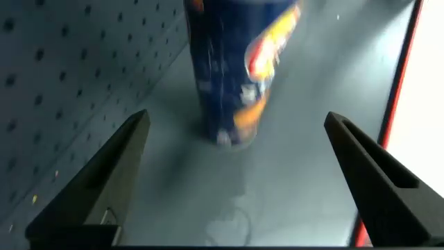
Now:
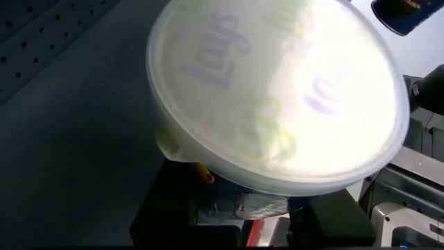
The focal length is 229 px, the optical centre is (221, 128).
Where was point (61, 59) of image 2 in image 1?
[179, 68]
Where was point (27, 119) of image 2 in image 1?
[161, 121]
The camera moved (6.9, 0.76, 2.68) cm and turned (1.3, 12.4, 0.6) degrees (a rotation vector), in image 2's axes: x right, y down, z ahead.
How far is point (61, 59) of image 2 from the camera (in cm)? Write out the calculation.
Same point in image 1: (179, 68)
Lens distortion: small
Corrected for the turn = (179, 68) rotated by (-1.3, -12.4, -0.6) degrees = (125, 70)
Shift in x = 125 − 61 = 64 px
Pixels from centre = 125 − 221 = -96 px
Depth = (focal length × move right − pixels from centre × move ahead) / shift = (229 × 6.9 − (-96) × 2.68) / 64 = (1580.1 − (-257.28)) / 64 = 1837.38 / 64 = 28.7 cm
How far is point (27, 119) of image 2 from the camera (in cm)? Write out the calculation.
Same point in image 1: (161, 121)
Lens distortion: small
Corrected for the turn = (161, 121) rotated by (-1.3, -12.4, -0.6) degrees = (104, 127)
Shift in x = 104 − 27 = 77 px
Pixels from centre = 104 − 221 = -117 px
Depth = (focal length × move right − pixels from centre × move ahead) / shift = (229 × 6.9 − (-117) × 2.68) / 77 = (1580.1 − (-313.56)) / 77 = 1893.66 / 77 = 24.6 cm
